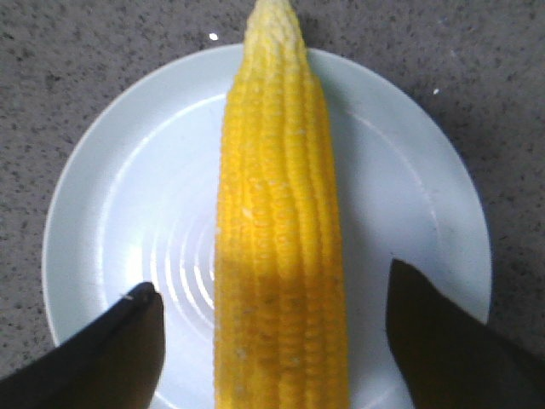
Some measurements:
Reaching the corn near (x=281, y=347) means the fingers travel 0.1 cm to the right, 2.3 cm down and 1.2 cm forward.
